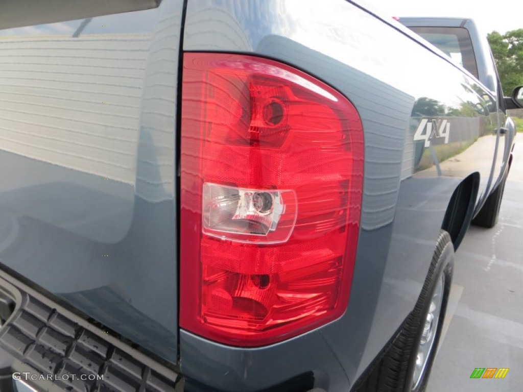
the 4x4 badge at pixel column 432, row 130/the rear window glass at pixel column 452, row 44 closer to camera = The 4x4 badge
estimated 3D distance, the 4x4 badge at pixel column 432, row 130 to the rear window glass at pixel column 452, row 44 = 258 centimeters
